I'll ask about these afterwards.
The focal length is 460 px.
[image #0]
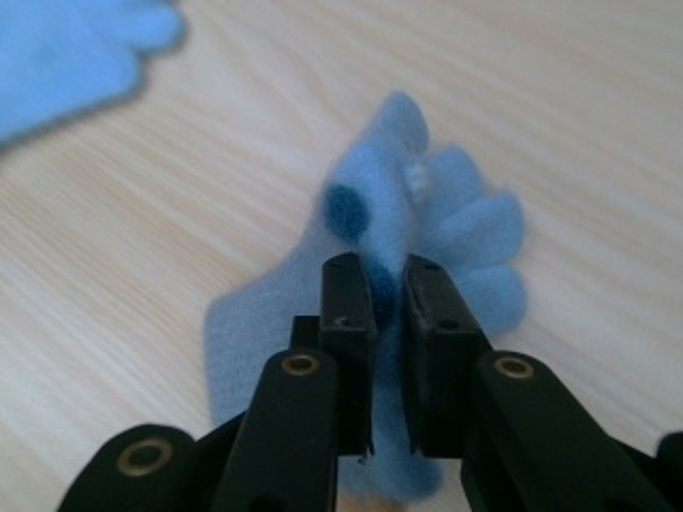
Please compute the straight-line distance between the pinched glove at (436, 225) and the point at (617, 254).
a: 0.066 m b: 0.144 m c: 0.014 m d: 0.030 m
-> a
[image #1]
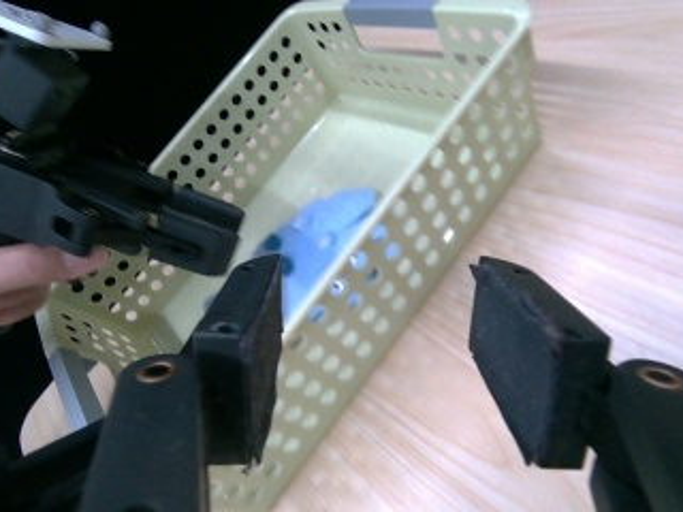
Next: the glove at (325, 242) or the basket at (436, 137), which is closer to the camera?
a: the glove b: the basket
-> b
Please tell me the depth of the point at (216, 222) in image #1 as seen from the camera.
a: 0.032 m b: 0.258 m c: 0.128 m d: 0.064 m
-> b
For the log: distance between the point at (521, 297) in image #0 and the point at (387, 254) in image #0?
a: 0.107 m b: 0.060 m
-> b
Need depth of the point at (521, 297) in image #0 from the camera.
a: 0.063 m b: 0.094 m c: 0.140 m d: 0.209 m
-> c
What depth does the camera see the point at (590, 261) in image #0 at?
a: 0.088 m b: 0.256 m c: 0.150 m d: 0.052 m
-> c
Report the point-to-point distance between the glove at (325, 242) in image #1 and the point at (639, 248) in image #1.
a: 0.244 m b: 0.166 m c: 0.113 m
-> b
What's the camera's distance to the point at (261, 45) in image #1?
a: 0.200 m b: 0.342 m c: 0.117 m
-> b
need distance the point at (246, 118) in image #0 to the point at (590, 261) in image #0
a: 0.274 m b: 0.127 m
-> b
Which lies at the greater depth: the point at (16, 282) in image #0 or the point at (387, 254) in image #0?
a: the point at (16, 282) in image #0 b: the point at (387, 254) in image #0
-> a
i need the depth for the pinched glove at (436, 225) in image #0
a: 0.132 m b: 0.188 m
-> a
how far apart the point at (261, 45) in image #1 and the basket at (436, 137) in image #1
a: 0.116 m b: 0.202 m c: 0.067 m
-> b
